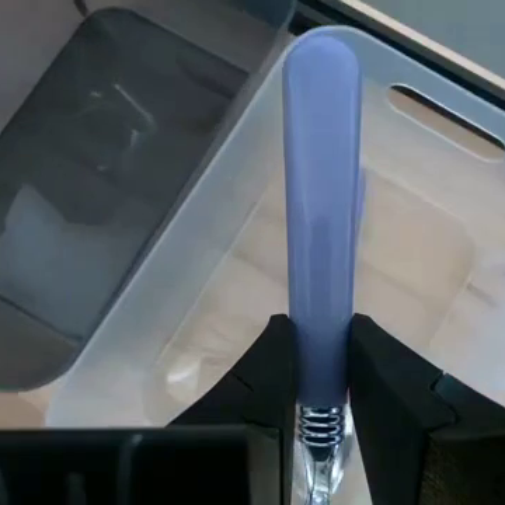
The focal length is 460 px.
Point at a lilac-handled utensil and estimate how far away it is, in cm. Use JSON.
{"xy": [320, 211], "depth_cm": 9.2}
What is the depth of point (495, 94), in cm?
24.9
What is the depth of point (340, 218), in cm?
9.3
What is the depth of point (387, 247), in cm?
24.4
